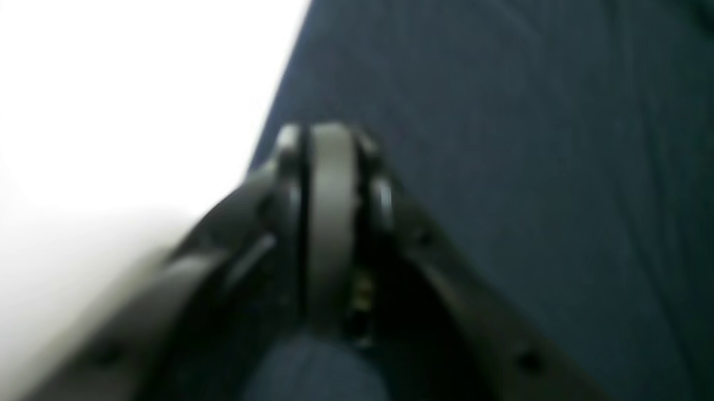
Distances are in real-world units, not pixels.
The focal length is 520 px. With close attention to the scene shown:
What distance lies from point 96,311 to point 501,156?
0.563 ft

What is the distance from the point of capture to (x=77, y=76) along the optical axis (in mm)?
157

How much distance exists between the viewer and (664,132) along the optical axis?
0.283m

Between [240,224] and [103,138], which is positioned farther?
[103,138]

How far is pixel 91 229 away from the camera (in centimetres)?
15.6

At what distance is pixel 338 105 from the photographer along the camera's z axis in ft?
0.644

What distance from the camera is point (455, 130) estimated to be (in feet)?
0.723

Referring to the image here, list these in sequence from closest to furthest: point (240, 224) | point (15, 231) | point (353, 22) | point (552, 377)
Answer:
point (552, 377) < point (240, 224) < point (15, 231) < point (353, 22)

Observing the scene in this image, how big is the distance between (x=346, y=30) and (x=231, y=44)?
0.047 m

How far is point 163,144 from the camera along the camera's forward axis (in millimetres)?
168

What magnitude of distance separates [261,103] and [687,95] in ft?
0.798

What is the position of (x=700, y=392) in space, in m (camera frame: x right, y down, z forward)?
(0.179, 0.101, 0.281)

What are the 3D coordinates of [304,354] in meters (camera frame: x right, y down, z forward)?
(-0.019, 0.055, 0.184)

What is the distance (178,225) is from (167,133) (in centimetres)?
3.1

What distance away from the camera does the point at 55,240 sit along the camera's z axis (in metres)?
0.151

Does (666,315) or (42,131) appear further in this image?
(666,315)

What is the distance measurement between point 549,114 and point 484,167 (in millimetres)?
48

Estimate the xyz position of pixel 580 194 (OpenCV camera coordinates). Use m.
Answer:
(0.105, -0.003, 0.252)

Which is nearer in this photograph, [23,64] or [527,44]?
[23,64]

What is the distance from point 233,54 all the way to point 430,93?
0.083 metres

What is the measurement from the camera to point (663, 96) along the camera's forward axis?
285 mm

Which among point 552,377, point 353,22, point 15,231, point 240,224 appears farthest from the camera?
point 353,22

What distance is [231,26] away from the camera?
0.181 meters
